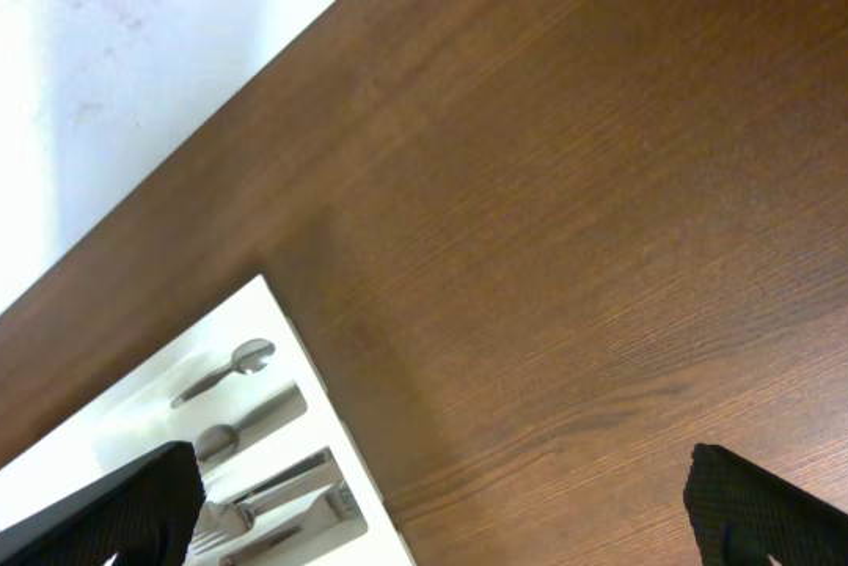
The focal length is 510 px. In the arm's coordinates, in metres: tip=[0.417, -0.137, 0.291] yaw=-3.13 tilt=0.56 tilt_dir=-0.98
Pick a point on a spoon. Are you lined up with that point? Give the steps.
Spoon: at (248, 360)
Spot straight below the gripper: (571, 340)
Error right in the image ≈ -0.286 m
Error up in the image ≈ -0.028 m
Image right, in the arm's axes = (cos(yaw), sin(yaw)) = (cos(-3.13), sin(-3.13)) = (-1.000, -0.012)
Image up, in the arm's axes = (-sin(yaw), cos(yaw)) = (0.012, -1.000)
Move = error right × image right + error up × image up = -0.286 × (-1.000, -0.012) + (-0.028) × (0.012, -1.000) = (0.286, 0.031) m
Goal = tip + move = (0.417, -0.137) + (0.286, 0.031) = (0.703, -0.106) m
Length of the move = √(0.286² + 0.031²) = 0.288 m
Lined up (within 0.02 m)? 0.288 ≥ 0.02, so no
